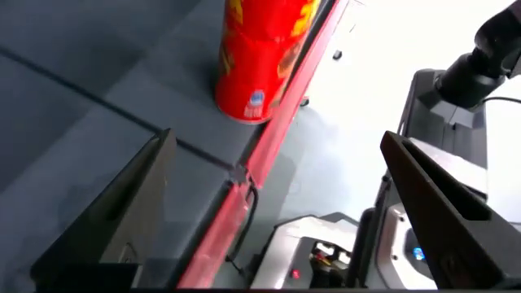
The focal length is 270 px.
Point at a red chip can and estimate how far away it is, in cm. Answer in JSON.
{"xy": [266, 24], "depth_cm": 17.2}
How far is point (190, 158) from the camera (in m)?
0.234
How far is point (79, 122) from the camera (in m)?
0.229
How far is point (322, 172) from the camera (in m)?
1.336
